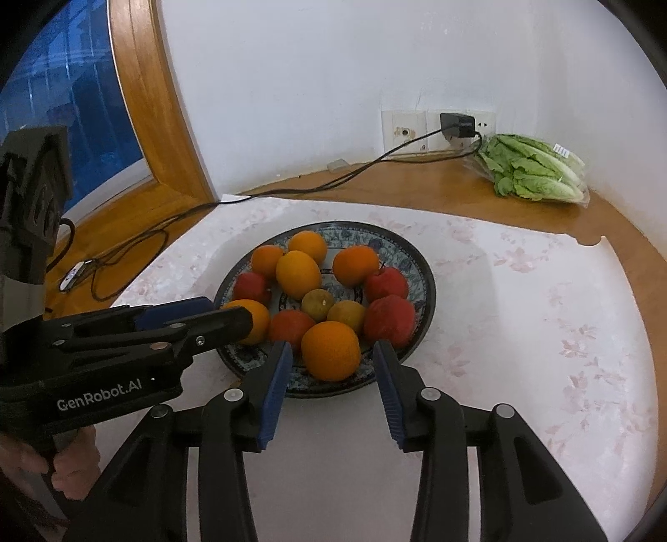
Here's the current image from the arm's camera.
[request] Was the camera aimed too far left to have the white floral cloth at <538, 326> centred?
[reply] yes
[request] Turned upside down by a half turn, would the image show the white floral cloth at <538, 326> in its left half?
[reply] yes
